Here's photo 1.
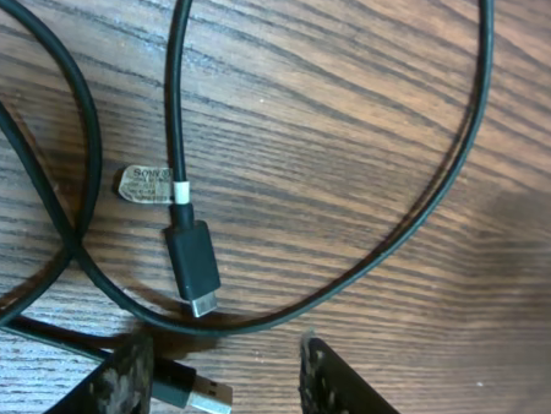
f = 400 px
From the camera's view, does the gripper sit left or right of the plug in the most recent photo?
Right

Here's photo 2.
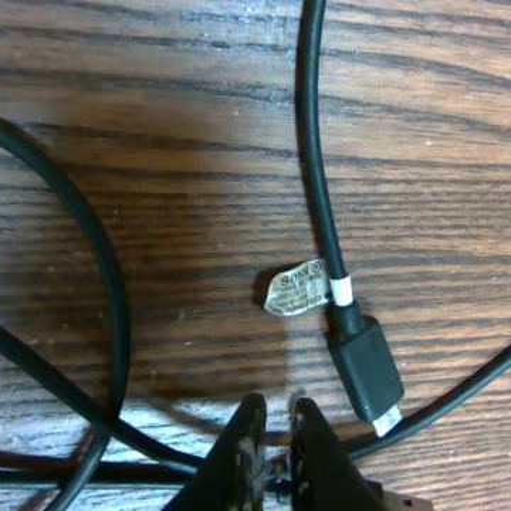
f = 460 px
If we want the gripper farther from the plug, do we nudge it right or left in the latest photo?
Left

